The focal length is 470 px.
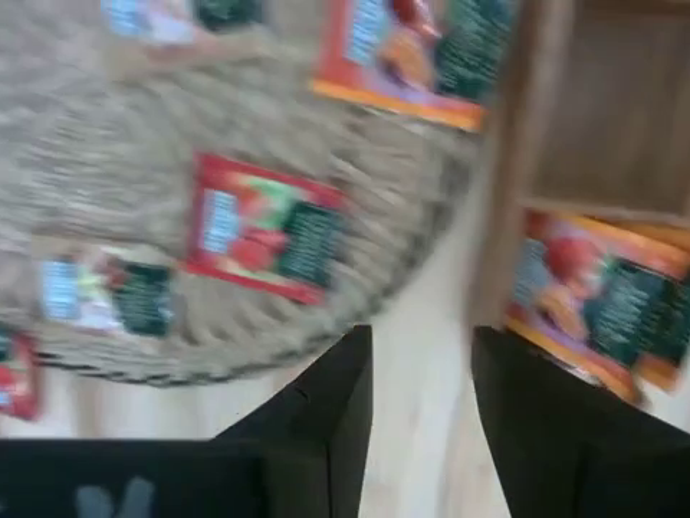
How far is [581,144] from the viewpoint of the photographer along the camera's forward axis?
20.7cm

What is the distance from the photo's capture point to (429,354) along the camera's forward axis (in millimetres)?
263

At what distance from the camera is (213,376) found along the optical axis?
27.9cm

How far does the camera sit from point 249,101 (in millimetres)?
222

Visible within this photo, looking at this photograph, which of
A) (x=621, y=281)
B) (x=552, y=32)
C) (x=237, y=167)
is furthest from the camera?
(x=237, y=167)

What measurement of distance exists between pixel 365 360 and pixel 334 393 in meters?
0.02

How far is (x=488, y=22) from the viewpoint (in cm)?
19.2

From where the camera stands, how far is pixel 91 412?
1.006ft

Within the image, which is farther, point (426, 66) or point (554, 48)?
point (426, 66)

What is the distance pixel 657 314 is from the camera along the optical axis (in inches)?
6.90

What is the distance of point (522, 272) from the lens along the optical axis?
0.666 feet

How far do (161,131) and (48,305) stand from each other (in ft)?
0.40

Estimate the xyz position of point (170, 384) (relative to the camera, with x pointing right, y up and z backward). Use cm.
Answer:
(-10.4, -7.6, -28.7)

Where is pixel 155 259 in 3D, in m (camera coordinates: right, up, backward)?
(-0.100, 0.000, -0.254)

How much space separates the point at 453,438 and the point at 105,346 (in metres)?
0.21

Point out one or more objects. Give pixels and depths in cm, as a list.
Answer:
- red sachet (262,235): 23.9 cm

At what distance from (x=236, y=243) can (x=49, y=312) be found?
12.0cm

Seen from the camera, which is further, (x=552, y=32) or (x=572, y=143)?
(x=572, y=143)
